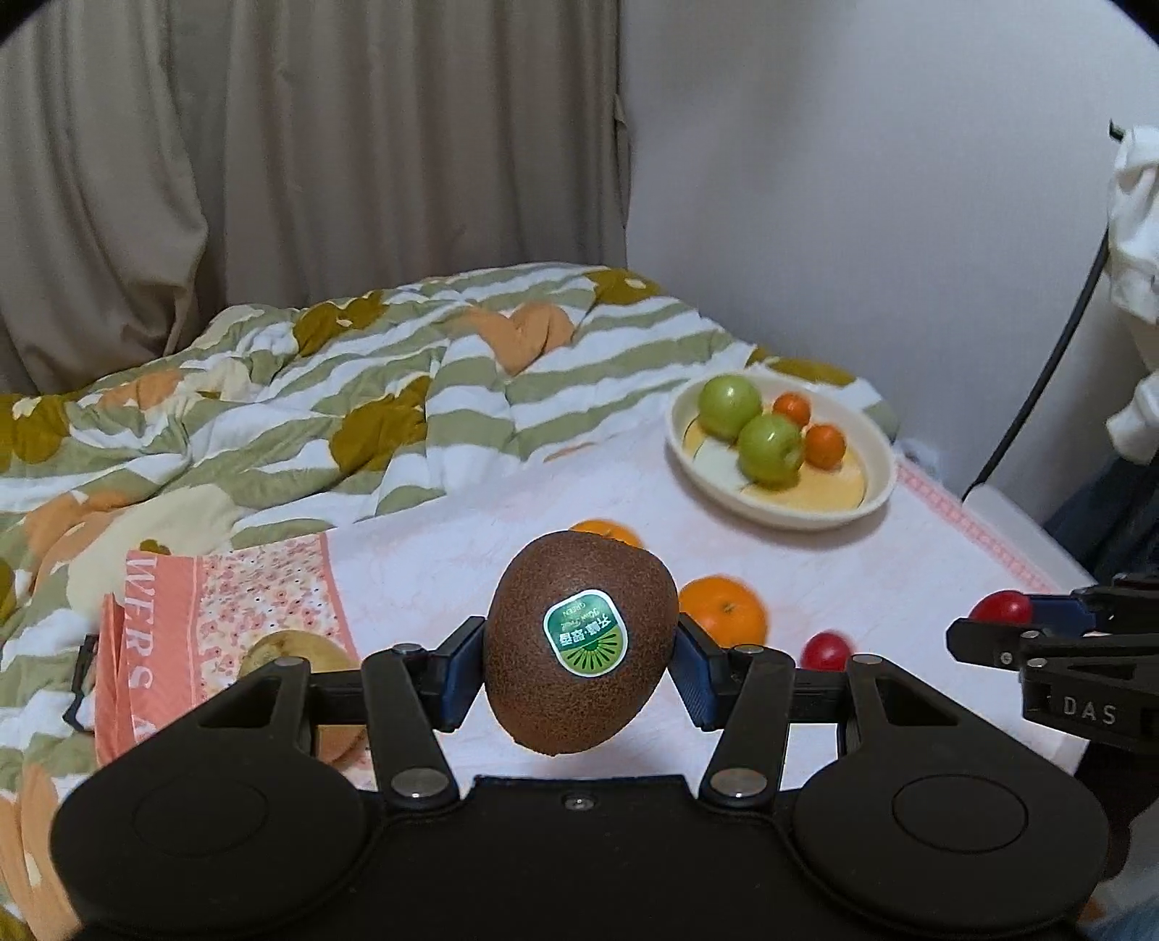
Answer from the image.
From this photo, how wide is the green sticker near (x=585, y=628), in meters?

0.018 meters.

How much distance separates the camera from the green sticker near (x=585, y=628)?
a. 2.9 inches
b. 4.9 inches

b.

